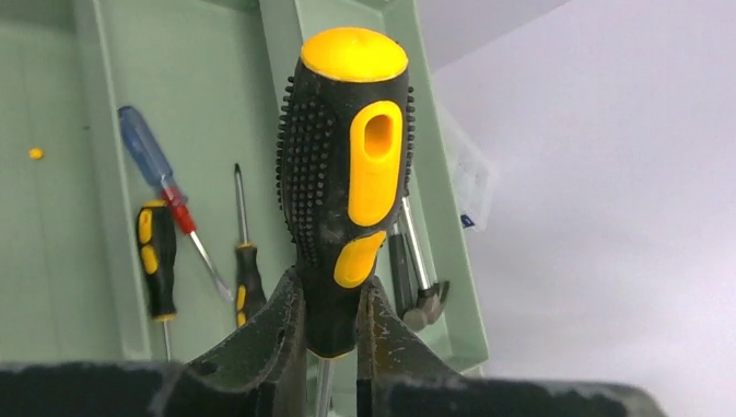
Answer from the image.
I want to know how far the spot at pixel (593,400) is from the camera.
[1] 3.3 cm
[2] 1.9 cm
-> [1] 3.3 cm
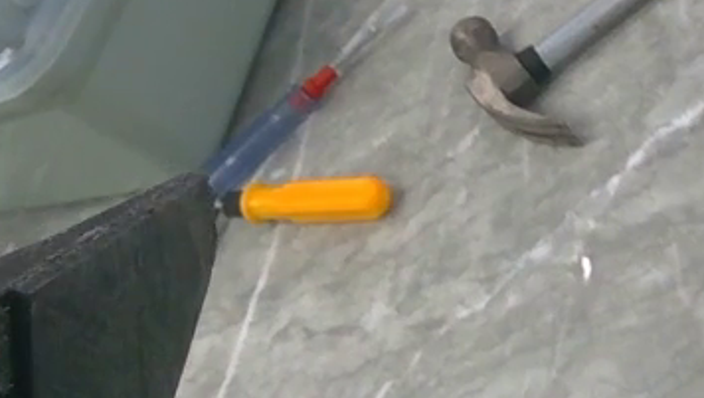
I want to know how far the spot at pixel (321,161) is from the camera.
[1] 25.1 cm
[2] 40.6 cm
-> [2] 40.6 cm
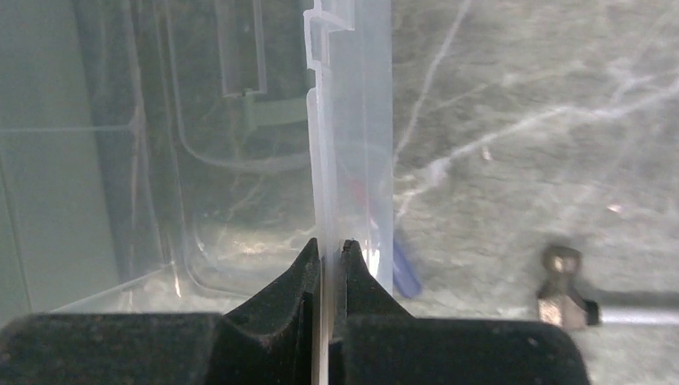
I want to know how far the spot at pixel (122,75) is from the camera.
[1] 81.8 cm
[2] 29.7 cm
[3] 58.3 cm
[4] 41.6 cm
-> [2] 29.7 cm
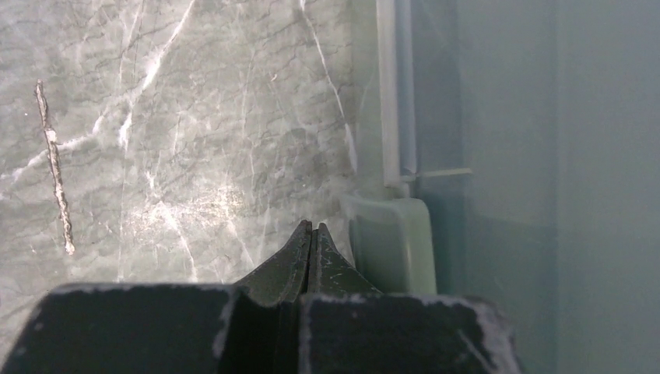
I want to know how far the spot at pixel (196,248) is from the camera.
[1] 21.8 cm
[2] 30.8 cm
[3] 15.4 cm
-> [1] 21.8 cm
